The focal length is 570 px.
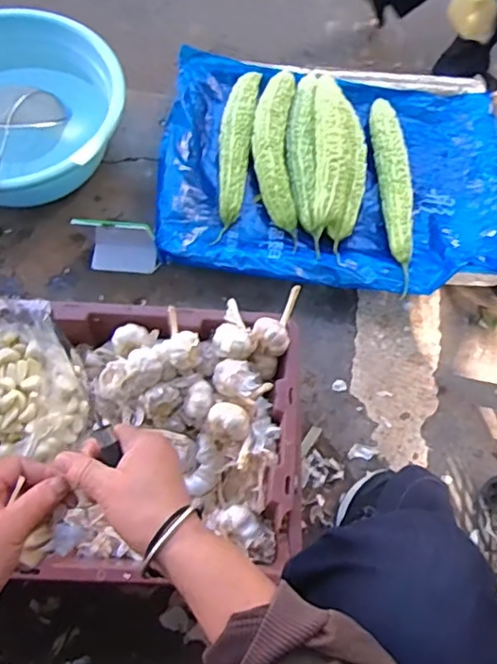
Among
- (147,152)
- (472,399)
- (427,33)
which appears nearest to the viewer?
(472,399)

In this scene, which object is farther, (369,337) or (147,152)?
(147,152)

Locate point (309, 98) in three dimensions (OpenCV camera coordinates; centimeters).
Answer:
(11.2, -42.8, 103.1)

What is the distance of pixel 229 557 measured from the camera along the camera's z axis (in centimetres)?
38.0

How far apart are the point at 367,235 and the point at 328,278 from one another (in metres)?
0.138

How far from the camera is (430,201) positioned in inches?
40.11

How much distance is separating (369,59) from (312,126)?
4.221 feet

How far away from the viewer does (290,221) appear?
97.1 cm

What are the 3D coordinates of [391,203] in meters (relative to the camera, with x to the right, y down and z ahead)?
(0.244, -0.219, 0.961)

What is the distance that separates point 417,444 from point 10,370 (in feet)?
2.010

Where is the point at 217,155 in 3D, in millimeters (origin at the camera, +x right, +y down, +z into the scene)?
(-57, -324, 1033)

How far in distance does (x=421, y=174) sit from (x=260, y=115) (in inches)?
12.54

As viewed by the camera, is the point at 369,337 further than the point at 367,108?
No

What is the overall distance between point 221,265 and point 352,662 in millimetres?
671

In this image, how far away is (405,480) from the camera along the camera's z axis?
0.578 meters

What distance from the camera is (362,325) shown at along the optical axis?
956 mm

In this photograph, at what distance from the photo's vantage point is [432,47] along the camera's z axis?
2.009 metres

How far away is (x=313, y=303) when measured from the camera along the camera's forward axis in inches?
38.24

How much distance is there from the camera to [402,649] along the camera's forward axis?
361 millimetres

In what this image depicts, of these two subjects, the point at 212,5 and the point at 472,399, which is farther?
the point at 212,5

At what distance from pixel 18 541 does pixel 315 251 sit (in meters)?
0.686

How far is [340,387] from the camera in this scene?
0.919 meters

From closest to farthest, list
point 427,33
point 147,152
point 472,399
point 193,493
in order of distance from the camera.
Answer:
1. point 193,493
2. point 472,399
3. point 147,152
4. point 427,33
